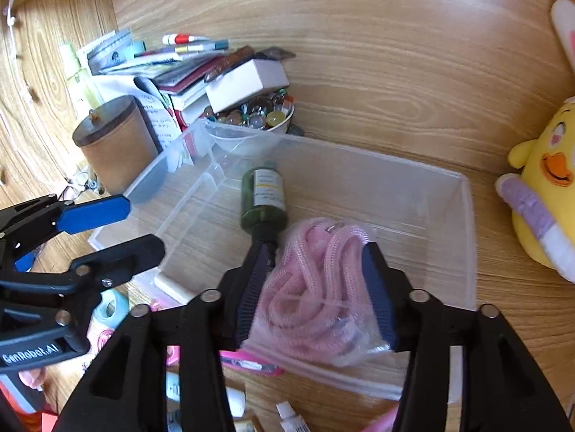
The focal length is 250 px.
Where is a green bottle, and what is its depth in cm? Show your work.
Location: (265, 218)
Opposite edges: (241, 204), (285, 205)
Apparent size = √((285 - 241)² + (205 - 204)²) = 44 px
True size ≈ 3.7 cm
Depth = focal length · true size / apparent size = 250 · 3.7 / 44 = 21.0 cm
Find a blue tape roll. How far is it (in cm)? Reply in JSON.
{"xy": [123, 308], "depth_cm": 15.5}
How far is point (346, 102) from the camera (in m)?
0.289
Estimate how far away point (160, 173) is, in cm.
19.2
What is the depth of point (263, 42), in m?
0.264
